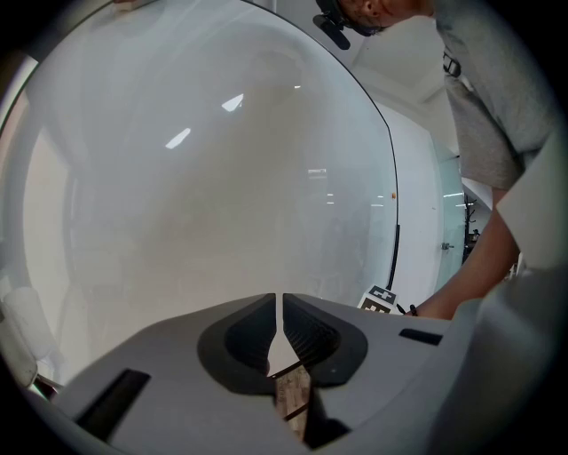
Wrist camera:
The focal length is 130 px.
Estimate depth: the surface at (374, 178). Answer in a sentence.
From the viewpoint of this photo, the surface at (374, 178) is 353 millimetres away.

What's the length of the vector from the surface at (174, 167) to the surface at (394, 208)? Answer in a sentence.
Going straight from the surface at (174, 167) to the surface at (394, 208) covers 752 millimetres.

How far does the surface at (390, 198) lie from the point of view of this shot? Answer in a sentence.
The distance from the camera to the surface at (390, 198) is 475 millimetres.

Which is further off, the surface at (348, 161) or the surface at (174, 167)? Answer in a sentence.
Comparing the surface at (348, 161) with the surface at (174, 167), the object at greater depth is the surface at (348, 161).

